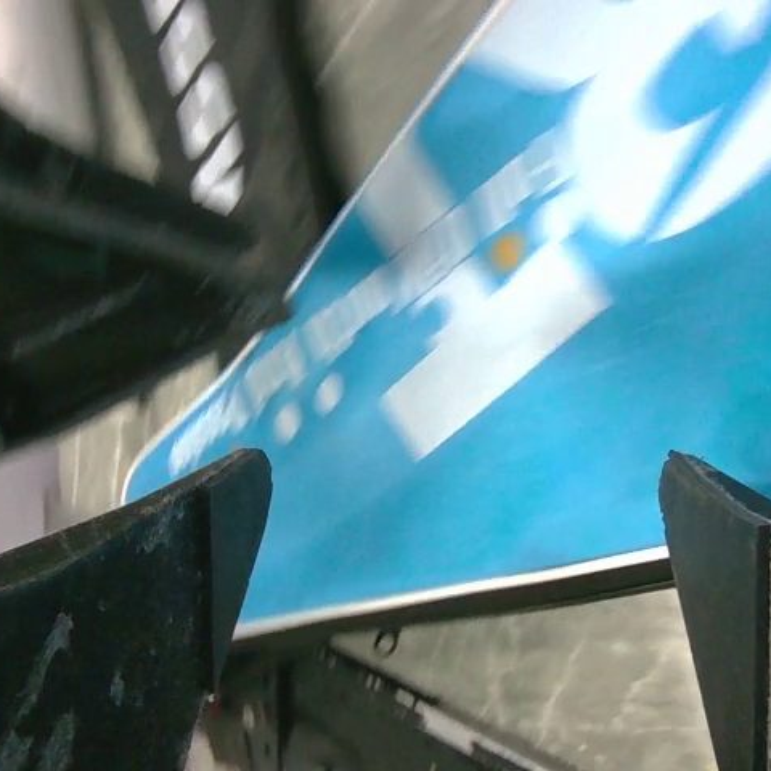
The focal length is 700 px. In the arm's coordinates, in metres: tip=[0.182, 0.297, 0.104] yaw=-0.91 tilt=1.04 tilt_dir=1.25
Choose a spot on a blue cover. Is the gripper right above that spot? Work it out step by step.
Blue cover: pixel (750, 233)
Spot straight below the gripper: (597, 443)
Offset right in the image: about 0.038 m
Offset up in the image: about 0.052 m
Image right, in the arm's axes = (cos(yaw), sin(yaw)) = (cos(-0.91), sin(-0.91)) = (0.614, -0.790)
Image up, in the arm's axes = (-sin(yaw), cos(yaw)) = (0.790, 0.614)
Move = offset right * image right + offset up * image up = 0.038 * (0.614, -0.790) + 0.052 * (0.790, 0.614) = (0.064, 0.002) m
New position = tip + move = (0.182, 0.297) + (0.064, 0.002) = (0.246, 0.299) m
Distance to move = sqrt(0.064^2 + 0.002^2) = 0.064 m
Lined up (within 0.02 m)? 0.064 >= 0.02, so no
